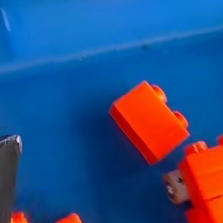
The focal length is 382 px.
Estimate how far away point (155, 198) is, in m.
0.165
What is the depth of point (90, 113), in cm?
17.0
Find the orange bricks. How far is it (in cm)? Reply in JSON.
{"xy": [147, 119], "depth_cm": 15.5}
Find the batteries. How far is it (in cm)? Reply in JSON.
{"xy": [173, 187], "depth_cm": 16.0}
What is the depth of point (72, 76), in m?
0.173
